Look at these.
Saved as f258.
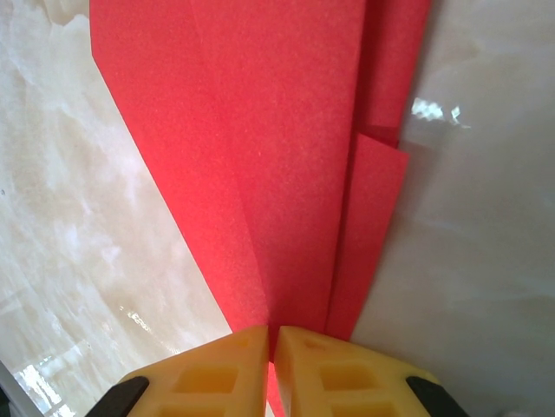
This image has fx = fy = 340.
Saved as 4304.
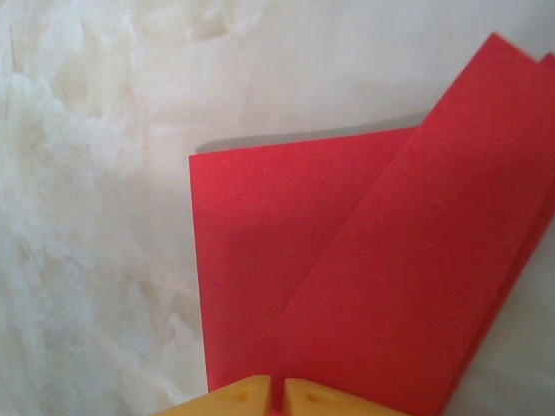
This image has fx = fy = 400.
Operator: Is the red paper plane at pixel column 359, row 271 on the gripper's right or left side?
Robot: right
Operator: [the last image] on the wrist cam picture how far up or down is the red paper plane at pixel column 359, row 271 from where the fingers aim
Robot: up 3.5 centimeters
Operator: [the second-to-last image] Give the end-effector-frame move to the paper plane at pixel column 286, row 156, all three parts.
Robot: right 0.1 centimeters, then up 5.2 centimeters, then forward 0.1 centimeters
